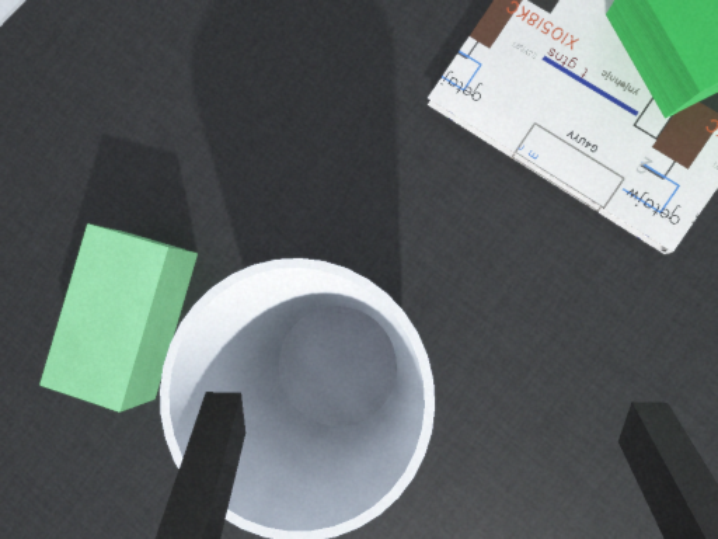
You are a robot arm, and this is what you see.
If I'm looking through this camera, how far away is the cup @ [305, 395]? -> 27.1 centimetres
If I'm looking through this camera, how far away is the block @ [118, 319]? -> 25.3 centimetres
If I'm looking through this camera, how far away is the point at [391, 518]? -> 26.7 centimetres
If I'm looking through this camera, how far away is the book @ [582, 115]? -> 25.7 centimetres
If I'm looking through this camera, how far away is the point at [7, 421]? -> 29.1 centimetres
